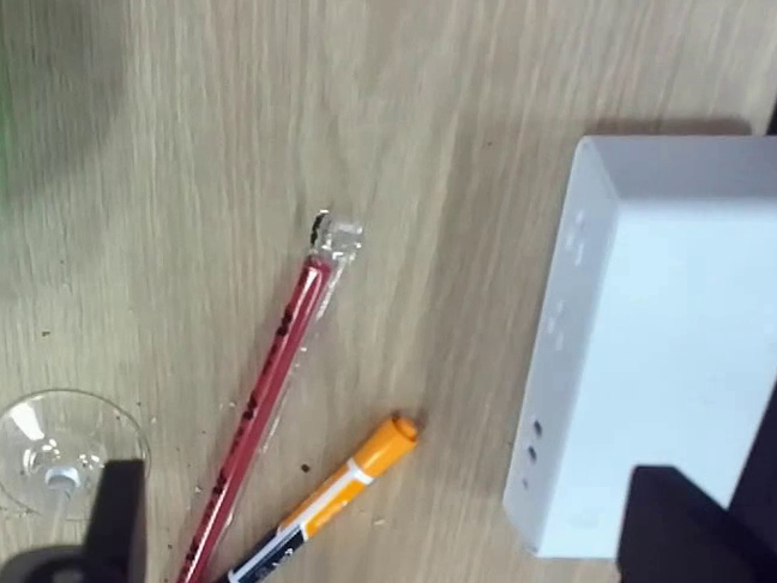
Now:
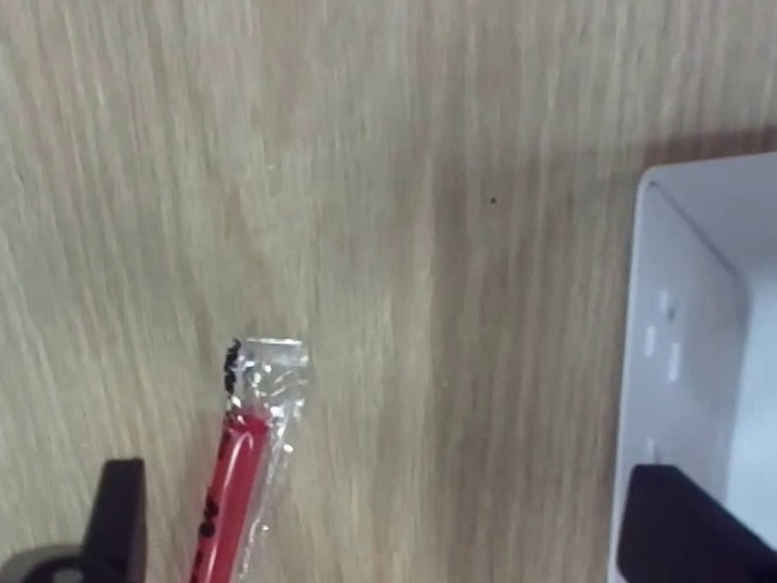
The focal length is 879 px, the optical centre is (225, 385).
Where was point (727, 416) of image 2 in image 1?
[598, 282]
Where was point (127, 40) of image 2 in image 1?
[288, 17]
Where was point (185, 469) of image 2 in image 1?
[272, 292]
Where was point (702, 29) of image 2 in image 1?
[628, 55]
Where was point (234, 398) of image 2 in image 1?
[313, 248]
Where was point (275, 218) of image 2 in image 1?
[357, 138]
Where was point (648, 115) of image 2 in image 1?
[589, 103]
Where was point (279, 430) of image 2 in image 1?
[338, 272]
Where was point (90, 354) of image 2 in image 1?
[227, 210]
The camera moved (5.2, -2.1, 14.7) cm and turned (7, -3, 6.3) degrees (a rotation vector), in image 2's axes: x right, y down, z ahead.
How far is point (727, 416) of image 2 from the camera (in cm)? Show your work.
Same point in image 1: (598, 282)
Lens distortion: small
Corrected for the turn = (598, 282) rotated by (-7, 3, -6.3) degrees = (642, 345)
Shift in x = 642 - 727 = -85 px
Pixels from centre = 642 - 225 = 417 px
Depth = (focal length * move right - pixels from centre * move ahead) / shift = (879 * 5.2 - 417 * 14.7) / (-85) = (4570.8 - 6129.9) / (-85) = -1559.1 / (-85) = 18.3 cm
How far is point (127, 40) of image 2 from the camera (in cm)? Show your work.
Same point in image 1: (288, 17)
Lens distortion: small
Corrected for the turn = (288, 17) rotated by (-7, 3, -6.3) degrees = (297, 129)
Shift in x = 297 - 127 = 170 px
Pixels from centre = 297 - 225 = 72 px
Depth = (focal length * move right - pixels from centre * move ahead) / shift = (879 * 5.2 - 72 * 14.7) / 170 = (4570.8 - 1058.4) / 170 = 3512.4 / 170 = 20.7 cm
